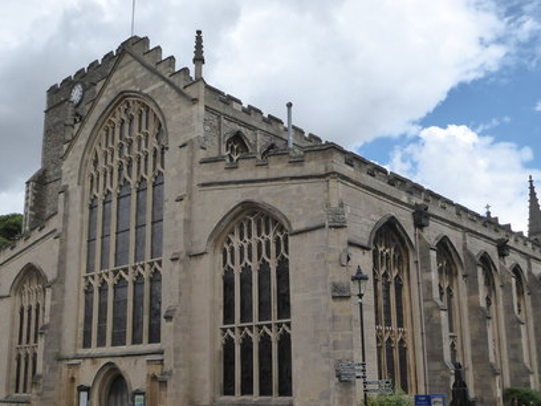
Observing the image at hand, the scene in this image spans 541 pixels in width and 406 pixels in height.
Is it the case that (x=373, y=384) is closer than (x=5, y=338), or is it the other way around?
(x=373, y=384)

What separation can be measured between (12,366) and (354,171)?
1743cm

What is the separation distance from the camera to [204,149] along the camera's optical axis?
20.9 m

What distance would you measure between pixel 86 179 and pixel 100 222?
88.2 inches

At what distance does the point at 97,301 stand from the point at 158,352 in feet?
14.4

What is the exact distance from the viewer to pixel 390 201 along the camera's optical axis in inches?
818

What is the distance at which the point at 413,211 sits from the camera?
2206 cm

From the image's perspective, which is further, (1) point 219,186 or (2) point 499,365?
(2) point 499,365

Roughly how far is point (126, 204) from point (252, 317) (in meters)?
7.79

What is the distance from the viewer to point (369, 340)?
58.5 feet

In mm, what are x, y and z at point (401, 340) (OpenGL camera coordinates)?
(4418, -4640, -20410)

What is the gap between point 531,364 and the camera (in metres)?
29.4

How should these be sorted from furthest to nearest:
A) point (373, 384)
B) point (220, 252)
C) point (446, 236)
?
1. point (446, 236)
2. point (220, 252)
3. point (373, 384)

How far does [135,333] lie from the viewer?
21.1 m

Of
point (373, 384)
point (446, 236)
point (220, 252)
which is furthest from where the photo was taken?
point (446, 236)

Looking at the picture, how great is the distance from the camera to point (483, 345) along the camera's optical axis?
934 inches

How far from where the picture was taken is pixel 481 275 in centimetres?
2537

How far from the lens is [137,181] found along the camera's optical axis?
2307 cm

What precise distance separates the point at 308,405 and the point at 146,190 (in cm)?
1041

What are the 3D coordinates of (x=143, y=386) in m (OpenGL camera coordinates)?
(-4.18, -6.05, -19.74)

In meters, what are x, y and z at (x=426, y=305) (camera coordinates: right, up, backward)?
(5.42, -3.57, -21.07)

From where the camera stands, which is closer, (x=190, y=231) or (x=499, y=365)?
(x=190, y=231)

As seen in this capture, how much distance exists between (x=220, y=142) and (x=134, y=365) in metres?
8.95
